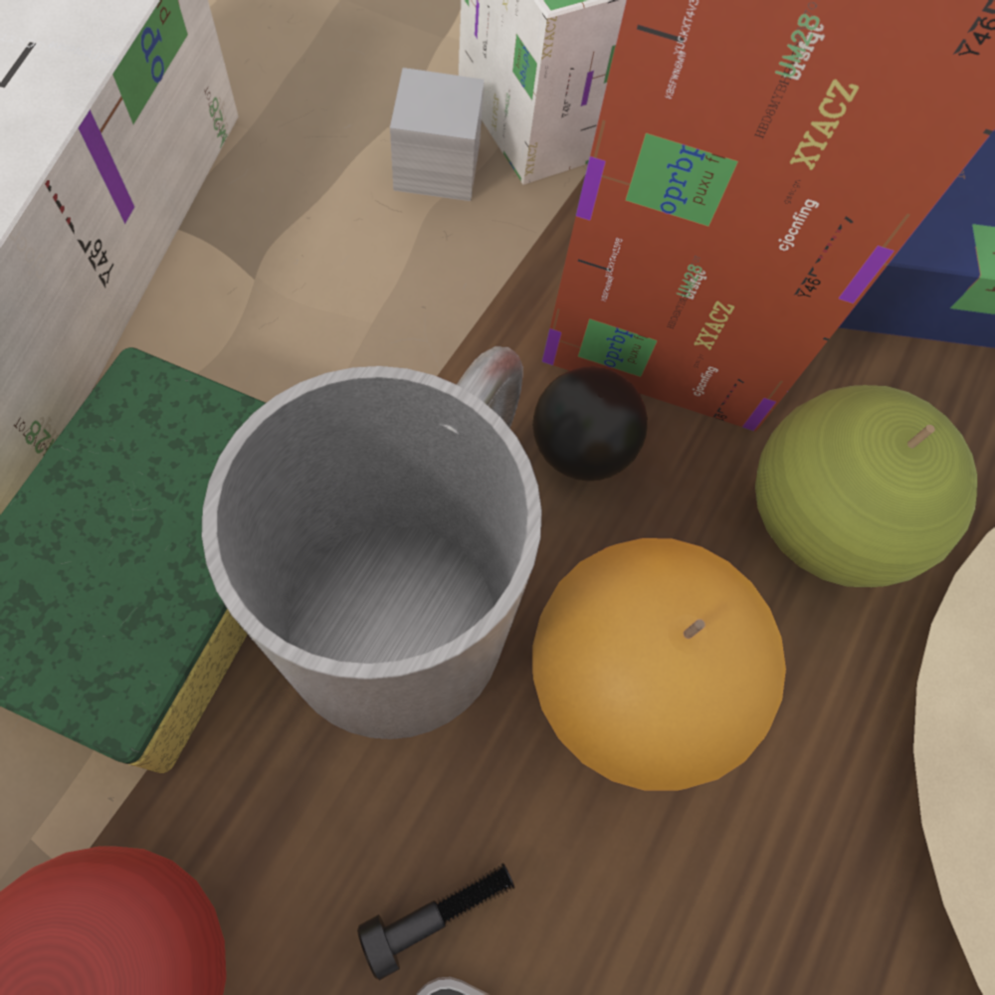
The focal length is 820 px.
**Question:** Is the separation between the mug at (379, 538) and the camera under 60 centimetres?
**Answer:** yes

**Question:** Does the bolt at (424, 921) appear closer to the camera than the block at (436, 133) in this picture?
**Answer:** yes

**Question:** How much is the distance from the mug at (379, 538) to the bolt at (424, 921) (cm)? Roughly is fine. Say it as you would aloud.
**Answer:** twelve centimetres

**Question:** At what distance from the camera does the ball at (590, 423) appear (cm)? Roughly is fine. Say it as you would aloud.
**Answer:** twenty-seven centimetres

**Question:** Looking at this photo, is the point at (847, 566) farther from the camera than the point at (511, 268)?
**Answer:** no

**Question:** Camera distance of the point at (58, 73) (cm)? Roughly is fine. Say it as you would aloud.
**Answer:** twenty-six centimetres

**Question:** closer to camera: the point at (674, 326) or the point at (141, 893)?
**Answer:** the point at (141, 893)

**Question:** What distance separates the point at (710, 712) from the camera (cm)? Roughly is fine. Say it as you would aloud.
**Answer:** twenty-one centimetres

